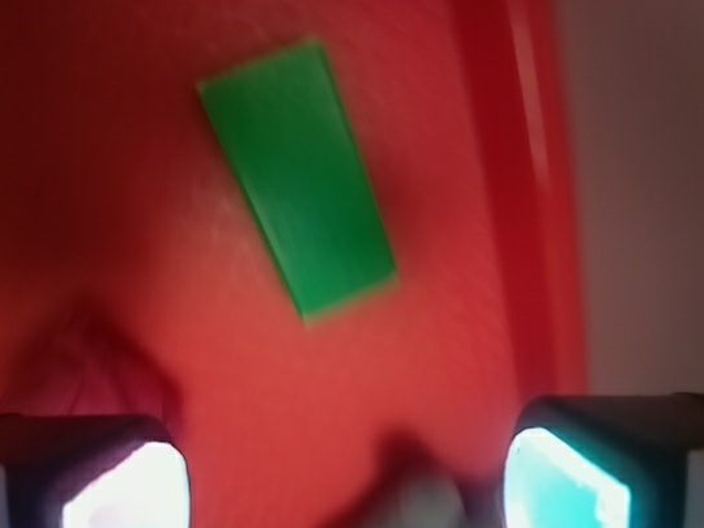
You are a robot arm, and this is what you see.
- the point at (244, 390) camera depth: 14.2 cm
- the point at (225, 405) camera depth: 14.2 cm
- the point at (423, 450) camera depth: 17.5 cm
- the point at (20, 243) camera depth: 10.8 cm
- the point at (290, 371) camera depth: 14.5 cm
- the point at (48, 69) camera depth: 9.8 cm
